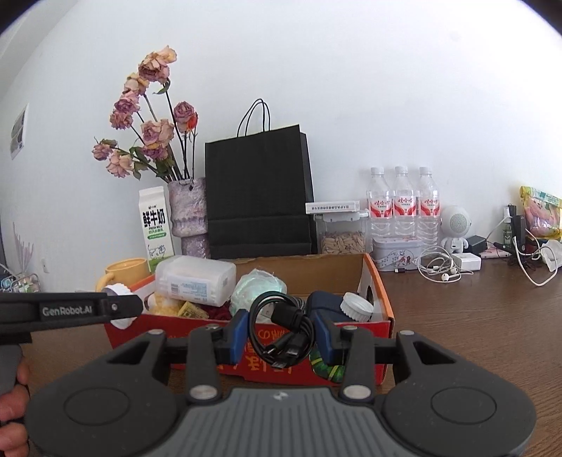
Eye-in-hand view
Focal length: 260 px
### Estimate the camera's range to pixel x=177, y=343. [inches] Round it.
about 4 in

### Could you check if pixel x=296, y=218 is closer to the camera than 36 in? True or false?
true

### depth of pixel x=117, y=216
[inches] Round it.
about 33 in

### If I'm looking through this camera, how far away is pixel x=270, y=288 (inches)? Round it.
about 11 in

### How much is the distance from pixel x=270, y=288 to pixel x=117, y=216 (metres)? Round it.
about 0.86 m

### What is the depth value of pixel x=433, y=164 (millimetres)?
about 558 mm

